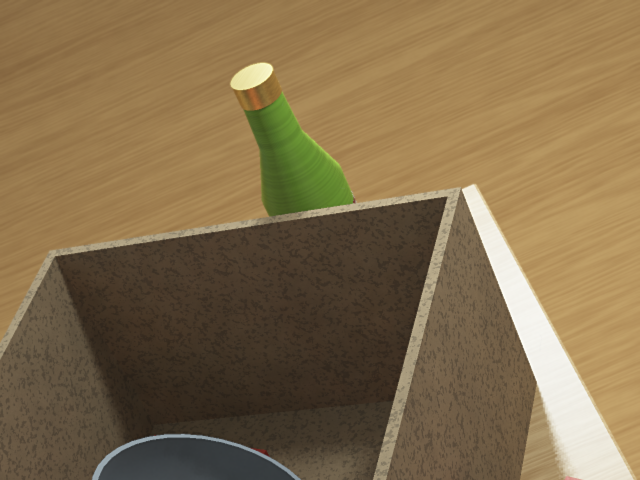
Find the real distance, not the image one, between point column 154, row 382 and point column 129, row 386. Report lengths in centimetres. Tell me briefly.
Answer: 2.0 centimeters or so.
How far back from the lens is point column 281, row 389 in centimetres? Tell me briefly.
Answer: 113.0 centimeters or so.
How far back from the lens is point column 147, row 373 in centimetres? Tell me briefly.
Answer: The depth is 115.1 centimeters.
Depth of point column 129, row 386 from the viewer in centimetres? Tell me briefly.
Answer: It's roughly 116.1 centimeters from the lens.
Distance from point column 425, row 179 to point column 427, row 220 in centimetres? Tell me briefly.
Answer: Around 199.7 centimeters.
